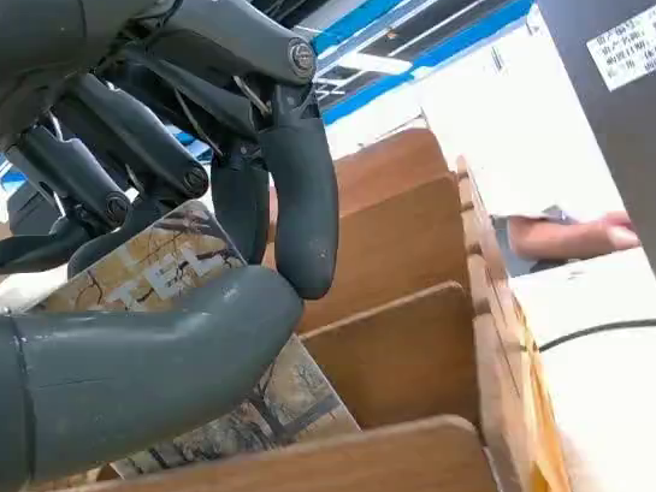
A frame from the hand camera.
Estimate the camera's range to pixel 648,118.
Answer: roughly 289 mm
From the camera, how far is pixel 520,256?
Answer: roughly 949 mm
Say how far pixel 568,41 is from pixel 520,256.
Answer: roughly 701 mm
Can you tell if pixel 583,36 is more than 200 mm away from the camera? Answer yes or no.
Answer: yes
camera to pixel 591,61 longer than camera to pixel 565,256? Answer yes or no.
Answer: no
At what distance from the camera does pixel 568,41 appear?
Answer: roughly 292 mm
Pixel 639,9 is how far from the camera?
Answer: roughly 275 mm
